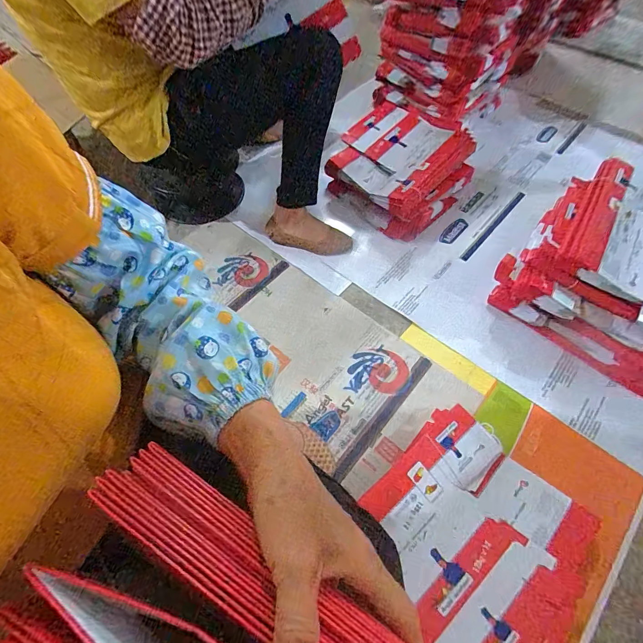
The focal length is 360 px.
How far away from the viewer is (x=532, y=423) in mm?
716

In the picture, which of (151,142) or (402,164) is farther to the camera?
(402,164)

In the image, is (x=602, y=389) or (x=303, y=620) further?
(x=602, y=389)

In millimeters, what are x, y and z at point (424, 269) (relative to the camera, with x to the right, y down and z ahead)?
(258, -130, 909)

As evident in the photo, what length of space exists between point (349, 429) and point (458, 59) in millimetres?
1038

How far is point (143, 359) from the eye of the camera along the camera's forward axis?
310 mm

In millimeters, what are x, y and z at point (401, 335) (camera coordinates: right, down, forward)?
(183, 33, 824)

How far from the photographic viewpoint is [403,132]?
1.004 metres

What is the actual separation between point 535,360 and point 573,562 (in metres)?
0.363

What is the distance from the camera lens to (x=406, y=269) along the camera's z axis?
91.3 cm

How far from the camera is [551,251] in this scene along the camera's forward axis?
0.715 m

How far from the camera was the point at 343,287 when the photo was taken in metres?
0.895

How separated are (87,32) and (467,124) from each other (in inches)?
43.59

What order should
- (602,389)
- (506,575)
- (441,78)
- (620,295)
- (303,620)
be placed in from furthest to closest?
(441,78)
(602,389)
(620,295)
(506,575)
(303,620)

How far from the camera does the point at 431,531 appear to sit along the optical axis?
59.8cm

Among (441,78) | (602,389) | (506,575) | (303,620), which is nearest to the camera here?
(303,620)

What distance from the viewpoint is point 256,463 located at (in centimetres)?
23.7

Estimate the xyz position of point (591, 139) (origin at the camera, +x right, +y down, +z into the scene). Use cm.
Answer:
(83.0, -55.8, 110.9)

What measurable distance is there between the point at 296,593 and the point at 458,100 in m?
1.309

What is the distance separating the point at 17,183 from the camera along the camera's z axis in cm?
19.7

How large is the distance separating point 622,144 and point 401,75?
2.289 ft

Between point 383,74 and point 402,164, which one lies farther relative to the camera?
point 383,74

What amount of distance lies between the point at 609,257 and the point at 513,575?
574 mm
